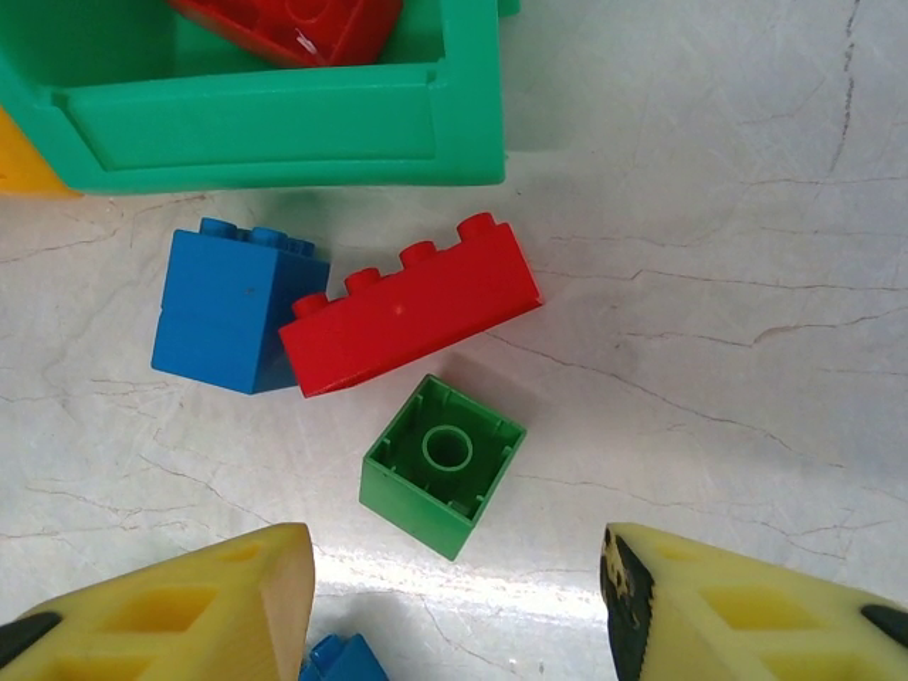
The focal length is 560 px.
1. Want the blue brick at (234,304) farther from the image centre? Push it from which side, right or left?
right
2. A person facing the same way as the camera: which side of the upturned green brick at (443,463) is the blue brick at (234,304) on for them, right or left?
left
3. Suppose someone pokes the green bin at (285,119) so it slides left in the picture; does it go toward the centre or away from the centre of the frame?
away from the centre
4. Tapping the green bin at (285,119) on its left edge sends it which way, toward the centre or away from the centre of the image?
toward the centre
